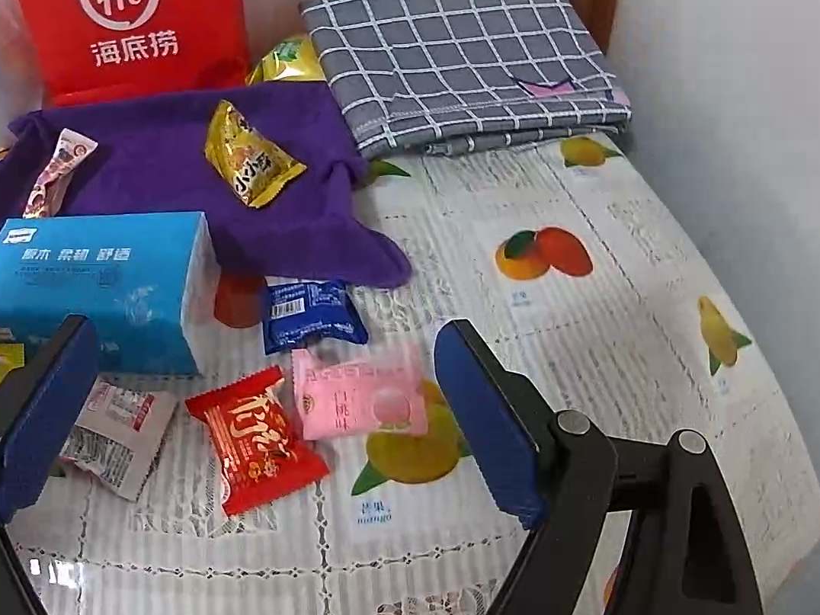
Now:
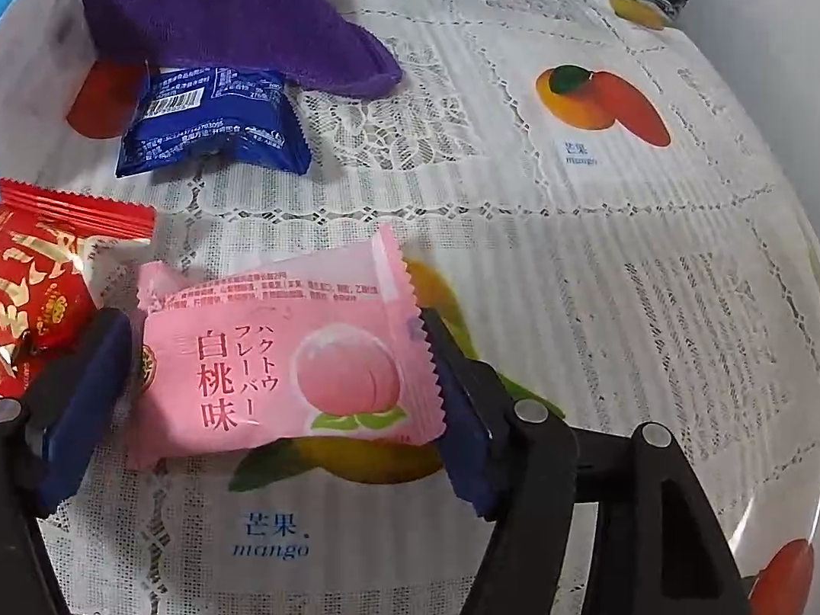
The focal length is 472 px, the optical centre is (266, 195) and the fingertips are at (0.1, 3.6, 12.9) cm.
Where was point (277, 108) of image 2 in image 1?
[345, 306]
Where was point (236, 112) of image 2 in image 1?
[327, 316]
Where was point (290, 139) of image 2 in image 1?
[356, 325]
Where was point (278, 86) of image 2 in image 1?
[342, 290]
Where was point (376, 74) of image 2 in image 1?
[398, 274]
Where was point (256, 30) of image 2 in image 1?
[324, 254]
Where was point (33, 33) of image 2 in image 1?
[198, 273]
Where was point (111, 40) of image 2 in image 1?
[227, 258]
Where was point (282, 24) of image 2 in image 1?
[339, 249]
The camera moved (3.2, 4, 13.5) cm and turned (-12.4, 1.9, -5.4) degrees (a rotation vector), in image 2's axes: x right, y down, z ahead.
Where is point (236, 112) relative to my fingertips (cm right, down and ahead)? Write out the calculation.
Match in image 1: (327, 316)
Lens distortion: too large to triangulate
Depth ≈ 14.8 cm
Right of the camera = (x − centre x) × depth / focal length = (236 − 266) × 14.8 / 472 = -0.9 cm
Down from the camera = (y − centre y) × depth / focal length = (112 − 195) × 14.8 / 472 = -2.6 cm
From the fingertips = (right, down, depth) − fingertips = (-0.9, -2.6, 14.8) − (0.1, 3.6, 12.9) = (-1.0, -6.2, 1.9) cm
Between the fingers? no
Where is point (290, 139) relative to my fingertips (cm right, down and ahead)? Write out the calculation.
Match in image 1: (356, 325)
Lens distortion: too large to triangulate
Depth ≈ 14.5 cm
Right of the camera = (x − centre x) × depth / focal length = (290 − 266) × 14.5 / 472 = 0.7 cm
Down from the camera = (y − centre y) × depth / focal length = (139 − 195) × 14.5 / 472 = -1.7 cm
From the fingertips = (right, down, depth) − fingertips = (0.7, -1.7, 14.5) − (0.1, 3.6, 12.9) = (0.6, -5.3, 1.6) cm
Between the fingers? no
